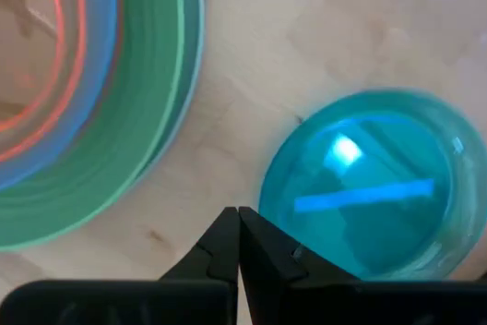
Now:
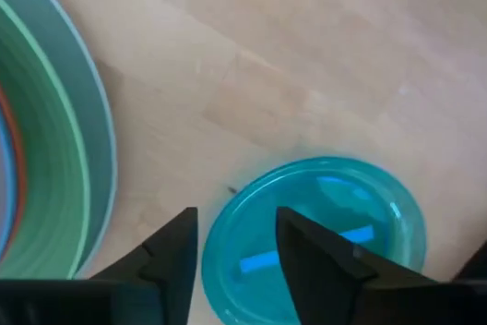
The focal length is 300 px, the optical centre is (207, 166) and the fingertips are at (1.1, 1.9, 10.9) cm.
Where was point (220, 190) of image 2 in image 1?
[287, 117]
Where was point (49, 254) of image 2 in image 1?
[118, 146]
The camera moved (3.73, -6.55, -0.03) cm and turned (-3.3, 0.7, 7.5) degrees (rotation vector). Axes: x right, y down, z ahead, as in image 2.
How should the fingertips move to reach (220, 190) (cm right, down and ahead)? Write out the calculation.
In image 1: (287, 117)
Lens distortion: small
Without the rotation = (287, 117) rotated by (3.3, -0.7, -7.5) degrees = (276, 89)
Disparity in y = 89 - 190 = -101 px
Pixels from centre = 89 - 166 = -77 px
Depth = (focal length * move down - pixels from centre * move ahead) / disparity = (300 * (-6.55) - (-77) * (-0.03)) / (-101) = (-1965 - 2.31) / (-101) = -1967.31 / (-101) = 19.5 cm
Right of the camera = (x - centre x) * depth / focal length = (220 - 207) * 19.5 / 300 = 0.8 cm
Down from the camera = (y - centre y) * depth / focal length = (190 - 166) * 19.5 / 300 = 1.6 cm
From the fingertips = (right, down, depth) - fingertips = (0.8, 1.6, 19.5) - (1.1, 1.9, 10.9) = (-0.3, -0.3, 8.6) cm
Between the fingers? no
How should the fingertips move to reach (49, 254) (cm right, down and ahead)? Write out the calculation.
In image 1: (118, 146)
Lens distortion: small
Without the rotation = (118, 146) rotated by (3.3, -0.7, -7.5) degrees = (111, 141)
Disparity in y = 141 - 254 = -113 px
Pixels from centre = 141 - 166 = -25 px
Depth = (focal length * move down - pixels from centre * move ahead) / disparity = (300 * (-6.55) - (-25) * (-0.03)) / (-113) = (-1965 - 0.75) / (-113) = -1965.75 / (-113) = 17.4 cm
Right of the camera = (x - centre x) * depth / focal length = (49 - 207) * 17.4 / 300 = -9.2 cm
Down from the camera = (y - centre y) * depth / focal length = (254 - 166) * 17.4 / 300 = 5.1 cm
From the fingertips = (right, down, depth) - fingertips = (-9.2, 5.1, 17.4) - (1.1, 1.9, 10.9) = (-10.3, 3.2, 6.5) cm
Between the fingers? no
